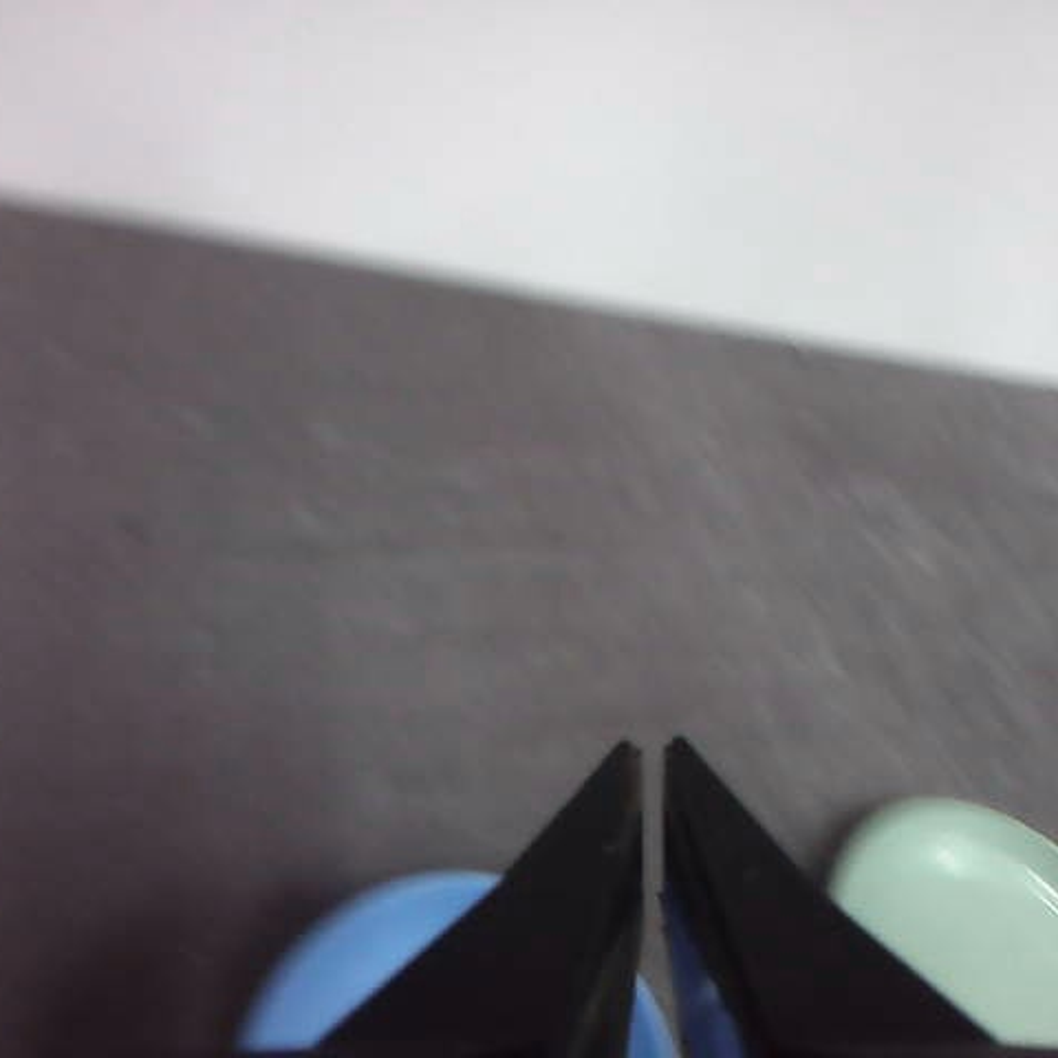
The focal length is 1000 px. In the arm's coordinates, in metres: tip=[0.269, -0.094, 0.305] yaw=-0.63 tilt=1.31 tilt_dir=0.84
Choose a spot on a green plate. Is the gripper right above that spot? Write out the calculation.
Green plate: pixel (1012, 937)
Going straight down, the gripper lands: below the image
Offset right in the image ≈ 0.288 m
Offset up in the image ≈ 0.198 m
Image right, in the arm's axes = (cos(yaw), sin(yaw)) = (cos(-0.63), sin(-0.63)) = (0.808, -0.589)
Image up, in the arm's axes = (-sin(yaw), cos(yaw)) = (0.589, 0.808)
Move = offset right * image right + offset up * image up = 0.288 * (0.808, -0.589) + 0.198 * (0.589, 0.808) = (0.349, -0.010) m
New position = tip + move = (0.269, -0.094) + (0.349, -0.010) = (0.618, -0.104) m
Distance to move = sqrt(0.349^2 + (-0.010)^2) = 0.349 m
Lined up (within 0.02 m)? 0.349 >= 0.02, so no
